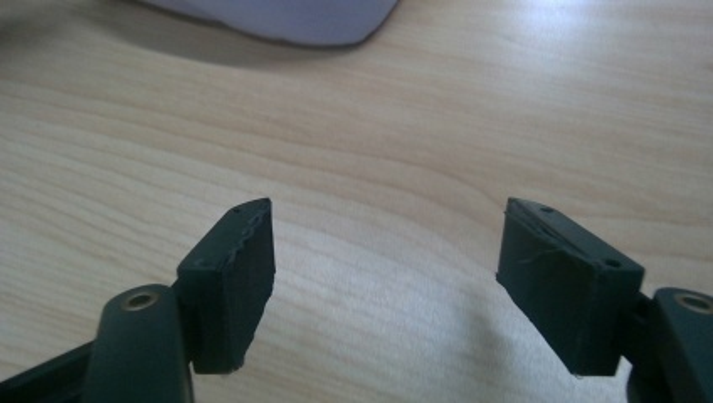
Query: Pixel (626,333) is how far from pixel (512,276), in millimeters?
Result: They're about 30 mm apart.
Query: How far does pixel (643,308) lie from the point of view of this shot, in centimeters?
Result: 7 cm from the camera.
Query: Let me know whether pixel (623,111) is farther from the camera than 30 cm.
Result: Nope.
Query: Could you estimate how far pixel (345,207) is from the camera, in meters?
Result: The depth is 0.15 m.
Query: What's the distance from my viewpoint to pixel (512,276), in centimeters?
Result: Roughly 9 cm from the viewpoint.
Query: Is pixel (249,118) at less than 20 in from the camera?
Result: Yep.
